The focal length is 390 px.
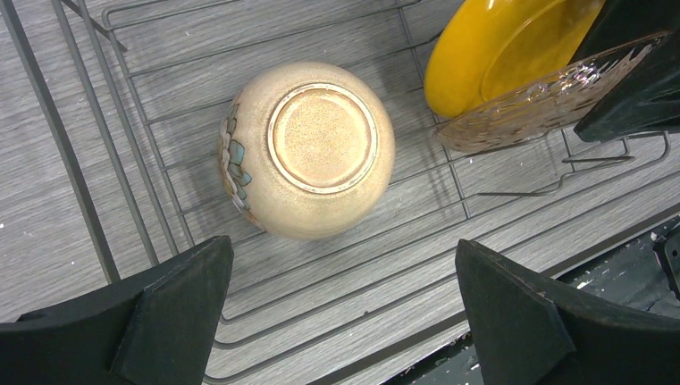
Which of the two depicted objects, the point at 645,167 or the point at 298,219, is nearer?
the point at 298,219

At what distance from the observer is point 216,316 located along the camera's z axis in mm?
134

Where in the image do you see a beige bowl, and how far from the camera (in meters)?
[317,149], 0.203 meters

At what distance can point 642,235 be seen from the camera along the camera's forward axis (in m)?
0.359

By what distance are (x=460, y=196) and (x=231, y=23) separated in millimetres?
218

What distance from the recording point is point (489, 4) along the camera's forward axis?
0.653 ft

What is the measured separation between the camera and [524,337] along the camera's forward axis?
0.296 ft

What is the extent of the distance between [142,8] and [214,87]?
2.73 inches

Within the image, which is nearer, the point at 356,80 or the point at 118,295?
the point at 118,295

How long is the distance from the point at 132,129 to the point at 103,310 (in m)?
0.216

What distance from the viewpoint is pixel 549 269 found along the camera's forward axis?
0.334 meters

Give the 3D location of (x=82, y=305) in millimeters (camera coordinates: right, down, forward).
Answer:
(-54, 24, 81)

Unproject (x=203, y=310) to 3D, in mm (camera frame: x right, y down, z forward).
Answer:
(-43, 37, 121)

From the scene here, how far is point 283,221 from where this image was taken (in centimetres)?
21.0

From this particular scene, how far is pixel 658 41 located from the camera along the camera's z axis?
0.167 meters

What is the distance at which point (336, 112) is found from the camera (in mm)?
206

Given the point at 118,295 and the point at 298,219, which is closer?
the point at 118,295

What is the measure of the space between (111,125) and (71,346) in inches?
9.17
